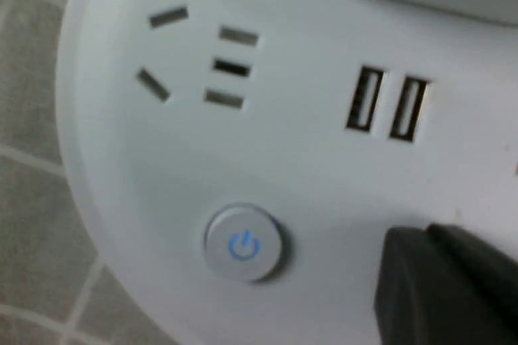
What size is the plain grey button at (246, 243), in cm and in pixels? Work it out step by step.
Real size: about 1.5 cm
Opposite edges: (205, 237), (281, 248)
Size in pixels = sqrt((281 - 205)^2 + (248 - 237)^2) = 77 px
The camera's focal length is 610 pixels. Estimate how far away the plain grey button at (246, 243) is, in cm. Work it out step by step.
Depth = focal length * real size / size in pixels = 610 * 1.5 / 77 = 11.9 cm
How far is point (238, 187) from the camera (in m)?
0.120
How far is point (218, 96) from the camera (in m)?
0.118
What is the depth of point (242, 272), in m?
0.120
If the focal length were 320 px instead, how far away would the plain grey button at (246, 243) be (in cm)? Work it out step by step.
Depth = focal length * real size / size in pixels = 320 * 1.5 / 77 = 6.2 cm
